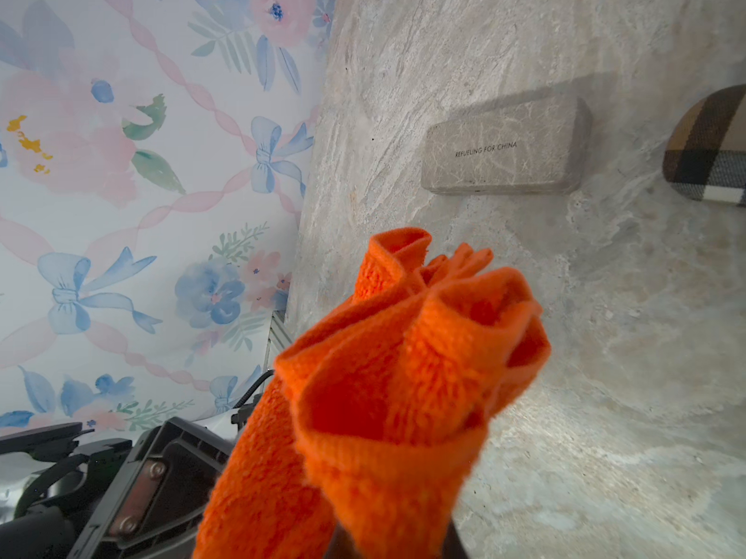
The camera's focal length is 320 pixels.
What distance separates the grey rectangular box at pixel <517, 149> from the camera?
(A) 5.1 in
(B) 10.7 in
B

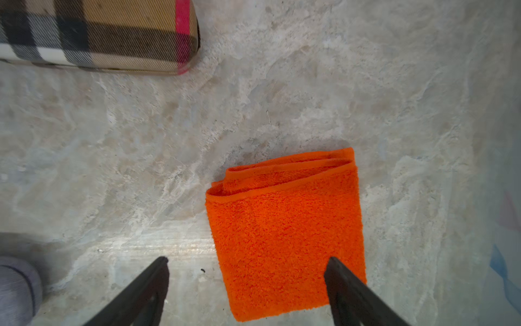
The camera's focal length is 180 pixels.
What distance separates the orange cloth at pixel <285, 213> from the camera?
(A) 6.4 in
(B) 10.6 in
A

